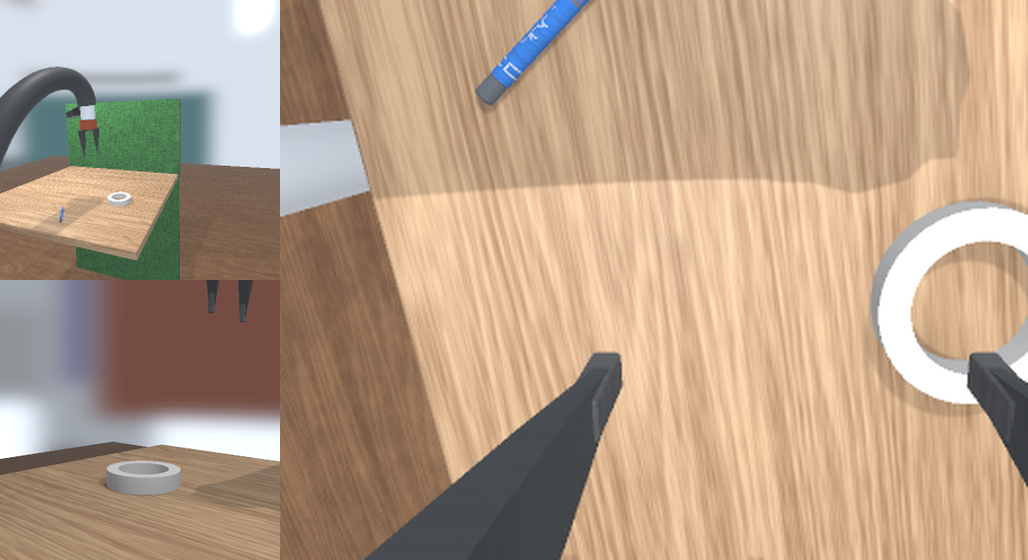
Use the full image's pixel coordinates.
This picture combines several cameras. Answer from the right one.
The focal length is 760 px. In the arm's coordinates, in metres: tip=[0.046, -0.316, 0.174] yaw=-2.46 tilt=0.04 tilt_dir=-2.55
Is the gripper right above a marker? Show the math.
Marker: at (554, 22)
Spot straight below the gripper: (751, 203)
Offset right in the picture ≈ -0.098 m
Offset up in the picture ≈ 0.091 m
Picture right, in the arm's axes = (cos(yaw), sin(yaw)) = (cos(-2.46), sin(-2.46)) = (-0.777, -0.630)
Picture up, in the arm's axes = (-sin(yaw), cos(yaw)) = (0.630, -0.777)
Move = offset right · picture right + offset up · picture up = -0.098 · (-0.777, -0.630) + 0.091 · (0.630, -0.777) = (0.133, -0.009) m
Goal = tip + move = (0.046, -0.316) + (0.133, -0.009) = (0.179, -0.325) m
Distance to move = √(0.133² + (-0.009)²) = 0.133 m
Lined up (within 0.02 m)? 0.133 ≥ 0.02, so no
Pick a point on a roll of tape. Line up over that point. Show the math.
Roll of tape: at (937, 239)
Spot straight below the gripper: (751, 203)
Offset right in the picture ≈ 0.096 m
Offset up in the picture ≈ -0.016 m
Picture right, in the arm's axes = (cos(yaw), sin(yaw)) = (cos(-2.46), sin(-2.46)) = (-0.777, -0.630)
Picture up, in the arm's axes = (-sin(yaw), cos(yaw)) = (0.630, -0.777)
Move = offset right · picture right + offset up · picture up = 0.096 · (-0.777, -0.630) + (-0.016) · (0.630, -0.777) = (-0.085, -0.048) m
Goal = tip + move = (0.046, -0.316) + (-0.085, -0.048) = (-0.039, -0.364) m
Distance to move = √((-0.085)² + (-0.048)²) = 0.098 m
Lined up before the move (within 0.02 m)? 0.098 ≥ 0.02, so no
